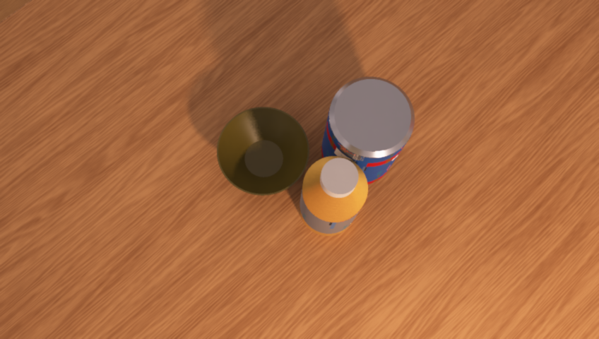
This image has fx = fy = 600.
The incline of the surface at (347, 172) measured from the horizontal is 0 deg.
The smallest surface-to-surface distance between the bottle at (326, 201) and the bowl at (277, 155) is 0.9 centimetres.
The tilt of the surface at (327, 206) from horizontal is 60 deg.
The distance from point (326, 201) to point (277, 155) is 13.2 centimetres.
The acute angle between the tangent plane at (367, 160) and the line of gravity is 1 deg.
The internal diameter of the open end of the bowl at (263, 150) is 8.7 centimetres.
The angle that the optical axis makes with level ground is 75 deg.
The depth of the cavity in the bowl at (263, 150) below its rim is 2.9 centimetres.
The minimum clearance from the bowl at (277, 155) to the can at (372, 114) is 1.4 centimetres.
